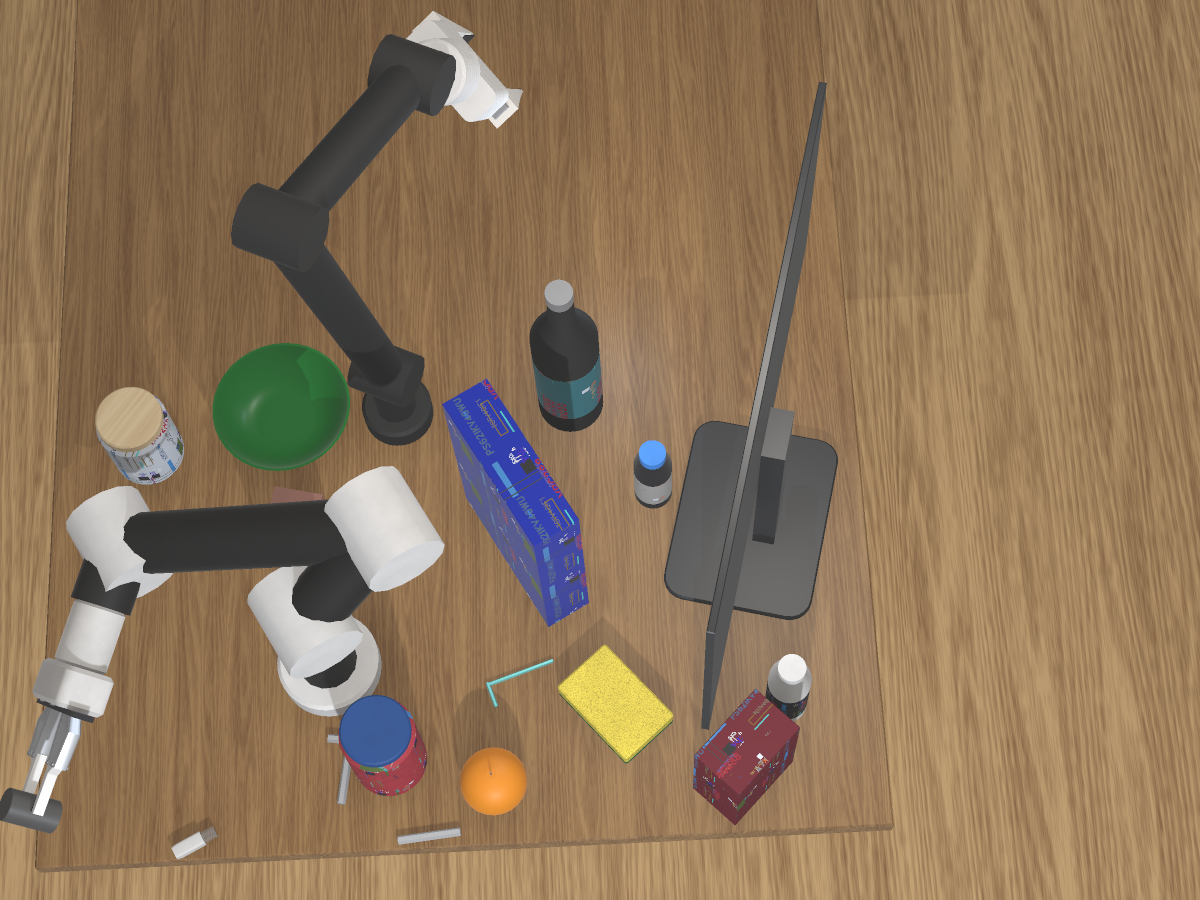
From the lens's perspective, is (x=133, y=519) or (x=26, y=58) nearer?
(x=133, y=519)

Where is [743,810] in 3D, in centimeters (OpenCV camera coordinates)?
(15.5, 38.8, 236.8)

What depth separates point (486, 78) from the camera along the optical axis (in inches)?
89.58

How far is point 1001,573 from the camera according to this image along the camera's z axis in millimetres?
3432

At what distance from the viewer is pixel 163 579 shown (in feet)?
7.82

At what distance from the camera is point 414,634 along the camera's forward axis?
249.0 centimetres

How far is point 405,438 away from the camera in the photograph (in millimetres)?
2552

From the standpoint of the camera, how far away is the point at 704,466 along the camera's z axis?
2542 millimetres

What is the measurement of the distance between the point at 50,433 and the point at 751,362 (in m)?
1.45

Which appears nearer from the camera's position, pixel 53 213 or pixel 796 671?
pixel 796 671

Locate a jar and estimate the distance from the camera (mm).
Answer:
(139, 435), 2464 mm

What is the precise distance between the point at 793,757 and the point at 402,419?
0.59 m

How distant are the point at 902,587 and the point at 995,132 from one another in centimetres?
82.6

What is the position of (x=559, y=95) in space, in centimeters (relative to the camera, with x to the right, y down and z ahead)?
(-5.0, -44.1, 273.6)

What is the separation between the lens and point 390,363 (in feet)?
7.83

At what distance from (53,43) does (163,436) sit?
1.58 m

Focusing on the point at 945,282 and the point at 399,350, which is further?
the point at 945,282

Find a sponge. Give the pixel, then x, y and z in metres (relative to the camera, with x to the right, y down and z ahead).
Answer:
(615, 703), at (0.017, 0.280, 2.427)

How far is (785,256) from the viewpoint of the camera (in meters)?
2.09
